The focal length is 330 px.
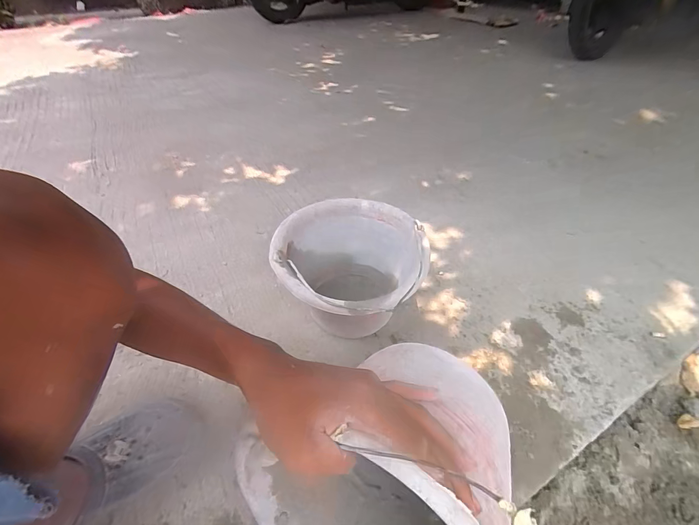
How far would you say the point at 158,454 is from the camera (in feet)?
1.419

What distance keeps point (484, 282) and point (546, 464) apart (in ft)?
1.085

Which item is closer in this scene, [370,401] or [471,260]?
[370,401]

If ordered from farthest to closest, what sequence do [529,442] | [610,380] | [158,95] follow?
[158,95] > [610,380] > [529,442]

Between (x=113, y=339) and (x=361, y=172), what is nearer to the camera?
(x=113, y=339)

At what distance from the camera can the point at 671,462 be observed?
53.9 cm

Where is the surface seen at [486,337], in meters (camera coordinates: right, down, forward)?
(0.246, 0.135, 0.603)

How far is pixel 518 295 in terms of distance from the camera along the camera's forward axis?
0.674m

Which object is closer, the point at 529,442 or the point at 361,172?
the point at 529,442

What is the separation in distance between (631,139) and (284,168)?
121.3cm

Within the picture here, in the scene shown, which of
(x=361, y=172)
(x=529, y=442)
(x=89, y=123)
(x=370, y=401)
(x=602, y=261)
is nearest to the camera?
(x=370, y=401)

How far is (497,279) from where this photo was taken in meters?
0.696

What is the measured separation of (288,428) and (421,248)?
0.364 meters

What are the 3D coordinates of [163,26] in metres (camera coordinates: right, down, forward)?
(-1.118, -1.418, 2.017)

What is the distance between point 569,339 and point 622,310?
145mm

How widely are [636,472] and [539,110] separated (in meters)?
1.374

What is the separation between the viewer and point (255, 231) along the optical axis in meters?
0.791

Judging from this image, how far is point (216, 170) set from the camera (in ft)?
3.174

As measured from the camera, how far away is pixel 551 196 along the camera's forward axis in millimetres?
905

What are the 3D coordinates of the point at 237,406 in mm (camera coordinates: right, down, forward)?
(-174, 223, 519)

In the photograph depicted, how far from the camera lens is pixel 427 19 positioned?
7.358ft

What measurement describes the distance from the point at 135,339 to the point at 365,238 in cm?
40.5

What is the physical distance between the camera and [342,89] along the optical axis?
1.363 metres
